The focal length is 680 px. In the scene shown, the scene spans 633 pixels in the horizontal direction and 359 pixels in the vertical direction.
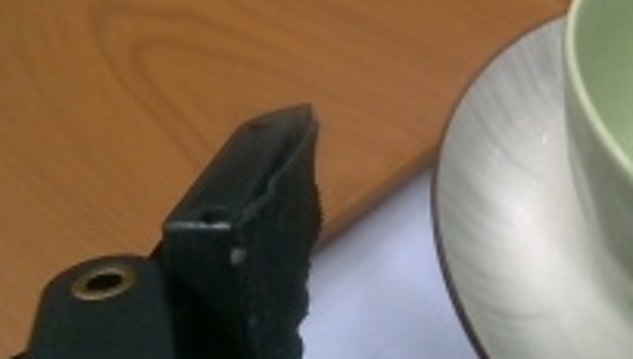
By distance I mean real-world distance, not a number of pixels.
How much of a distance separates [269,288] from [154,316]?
0.62 inches

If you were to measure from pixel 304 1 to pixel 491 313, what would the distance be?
160 mm

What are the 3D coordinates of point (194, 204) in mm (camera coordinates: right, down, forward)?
(-13, 3, 77)

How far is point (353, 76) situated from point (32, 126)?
0.107 meters

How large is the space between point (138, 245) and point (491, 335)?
10.3 cm

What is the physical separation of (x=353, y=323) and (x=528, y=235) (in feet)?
0.166

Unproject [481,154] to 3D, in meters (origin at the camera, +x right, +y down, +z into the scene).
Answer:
(0.045, -0.007, 0.180)

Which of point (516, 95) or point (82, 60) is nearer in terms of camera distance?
point (516, 95)

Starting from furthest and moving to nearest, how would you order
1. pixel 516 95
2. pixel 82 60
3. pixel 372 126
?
1. pixel 82 60
2. pixel 372 126
3. pixel 516 95

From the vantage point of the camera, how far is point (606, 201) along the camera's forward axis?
125 mm

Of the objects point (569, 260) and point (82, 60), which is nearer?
point (569, 260)

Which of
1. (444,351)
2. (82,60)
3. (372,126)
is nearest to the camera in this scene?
(444,351)

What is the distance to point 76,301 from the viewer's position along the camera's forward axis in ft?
0.230

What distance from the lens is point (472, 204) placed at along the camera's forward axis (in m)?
0.171

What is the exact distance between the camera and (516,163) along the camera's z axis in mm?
182

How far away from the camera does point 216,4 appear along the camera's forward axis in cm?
27.3

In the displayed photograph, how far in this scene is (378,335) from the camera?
0.173 metres

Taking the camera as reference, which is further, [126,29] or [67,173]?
[126,29]

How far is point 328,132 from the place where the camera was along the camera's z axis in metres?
0.220

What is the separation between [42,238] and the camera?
20.5cm

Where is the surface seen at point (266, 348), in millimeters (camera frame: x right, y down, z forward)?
(-5, 19, 79)

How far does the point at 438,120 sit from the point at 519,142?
0.038m

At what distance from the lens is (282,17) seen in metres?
0.264
